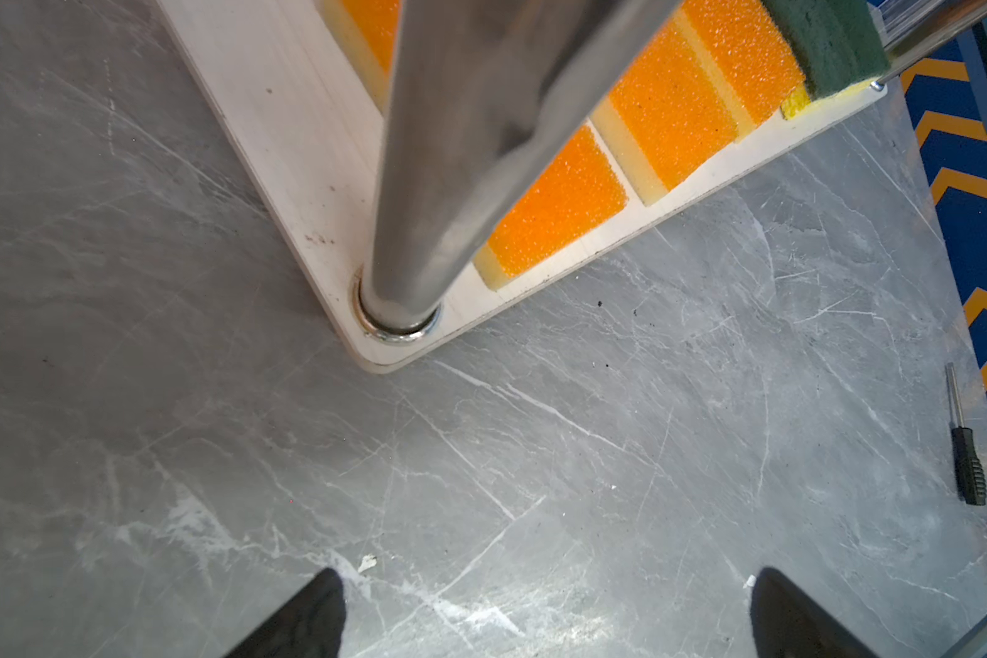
The forward offset of the orange sponge located at (575, 197) from the gripper's fingertips along the approach axis is twelve centimetres.
To line the gripper up with the orange sponge located at (575, 197), it needs to move one centimetre right.
